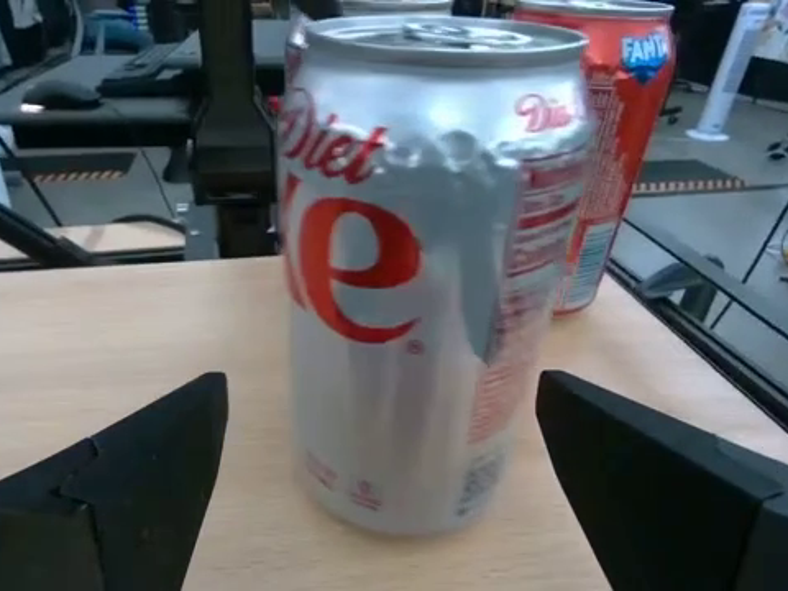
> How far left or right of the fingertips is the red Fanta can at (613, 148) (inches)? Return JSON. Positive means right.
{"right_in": 3.4}
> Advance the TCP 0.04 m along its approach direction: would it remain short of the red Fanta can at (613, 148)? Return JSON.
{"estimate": true}
